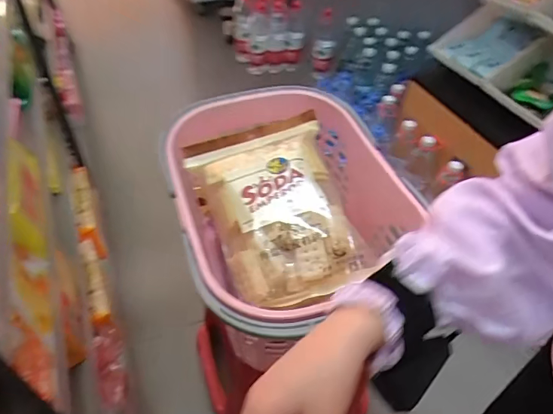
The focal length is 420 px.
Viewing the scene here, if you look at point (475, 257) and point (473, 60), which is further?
point (473, 60)

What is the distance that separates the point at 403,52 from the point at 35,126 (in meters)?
1.58

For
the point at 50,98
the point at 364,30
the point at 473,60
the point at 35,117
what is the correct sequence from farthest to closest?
the point at 364,30
the point at 473,60
the point at 50,98
the point at 35,117

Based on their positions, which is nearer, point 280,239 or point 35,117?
point 280,239

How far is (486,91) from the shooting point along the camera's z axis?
1.42m

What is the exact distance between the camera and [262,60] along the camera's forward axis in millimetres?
2256

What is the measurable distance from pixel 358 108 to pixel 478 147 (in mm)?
473

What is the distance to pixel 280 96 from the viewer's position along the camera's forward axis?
711mm

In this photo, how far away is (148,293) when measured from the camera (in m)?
1.45

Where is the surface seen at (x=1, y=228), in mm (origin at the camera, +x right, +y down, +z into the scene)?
(-291, 23, 449)

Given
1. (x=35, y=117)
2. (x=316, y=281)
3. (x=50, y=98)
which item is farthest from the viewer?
(x=50, y=98)

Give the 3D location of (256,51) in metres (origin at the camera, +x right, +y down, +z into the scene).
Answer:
(-0.102, -0.795, 2.169)

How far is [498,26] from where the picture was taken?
1408mm

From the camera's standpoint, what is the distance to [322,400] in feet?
0.90

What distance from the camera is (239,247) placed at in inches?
20.22

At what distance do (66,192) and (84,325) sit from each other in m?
0.35

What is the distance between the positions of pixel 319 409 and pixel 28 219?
1.627 ft

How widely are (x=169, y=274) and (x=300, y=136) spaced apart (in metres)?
0.98

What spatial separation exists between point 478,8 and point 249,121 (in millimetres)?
1091

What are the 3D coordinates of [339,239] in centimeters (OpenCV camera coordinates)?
(7.4, 3.9, 50.2)

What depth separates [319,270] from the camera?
0.51 meters

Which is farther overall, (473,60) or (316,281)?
(473,60)

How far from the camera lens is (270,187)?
531mm
